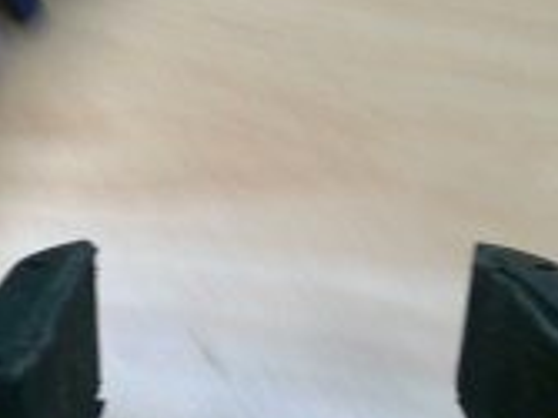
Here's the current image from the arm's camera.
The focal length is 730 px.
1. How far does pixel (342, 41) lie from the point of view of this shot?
roughly 0.204 m
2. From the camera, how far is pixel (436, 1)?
roughly 0.218 m
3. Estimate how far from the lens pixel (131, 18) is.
roughly 0.205 m
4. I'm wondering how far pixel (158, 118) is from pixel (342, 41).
roughly 0.057 m
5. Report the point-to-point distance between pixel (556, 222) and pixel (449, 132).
roughly 0.034 m
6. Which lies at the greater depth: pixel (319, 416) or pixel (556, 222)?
pixel (556, 222)
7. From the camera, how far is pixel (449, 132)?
roughly 0.184 m
